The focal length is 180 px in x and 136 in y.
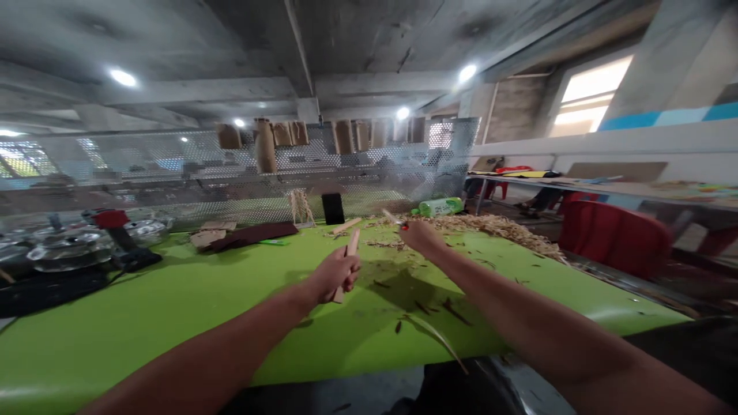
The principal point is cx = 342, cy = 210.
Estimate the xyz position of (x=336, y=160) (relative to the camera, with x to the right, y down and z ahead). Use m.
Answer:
(-0.227, -2.481, 6.790)

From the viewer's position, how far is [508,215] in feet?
10.114

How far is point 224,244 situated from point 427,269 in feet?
2.017

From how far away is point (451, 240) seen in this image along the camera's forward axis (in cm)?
58.0

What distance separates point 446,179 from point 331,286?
0.768 metres

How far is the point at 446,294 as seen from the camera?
0.353m

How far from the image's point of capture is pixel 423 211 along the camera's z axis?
0.815 meters

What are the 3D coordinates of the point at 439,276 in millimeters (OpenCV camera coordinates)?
(216, 194, 406)

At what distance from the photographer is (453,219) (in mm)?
706

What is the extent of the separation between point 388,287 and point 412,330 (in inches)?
4.15

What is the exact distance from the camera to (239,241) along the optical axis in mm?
615

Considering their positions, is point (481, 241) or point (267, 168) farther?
point (267, 168)

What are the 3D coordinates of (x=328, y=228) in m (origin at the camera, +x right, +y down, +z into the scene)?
(-0.056, 0.097, 0.730)

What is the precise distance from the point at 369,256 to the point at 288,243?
0.287 meters

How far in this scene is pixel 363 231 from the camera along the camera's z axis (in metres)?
0.682

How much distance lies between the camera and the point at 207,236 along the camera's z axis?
2.224 feet

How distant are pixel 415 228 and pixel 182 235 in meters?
0.931

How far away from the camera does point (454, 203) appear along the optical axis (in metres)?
0.775

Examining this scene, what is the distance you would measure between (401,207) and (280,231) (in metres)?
0.586
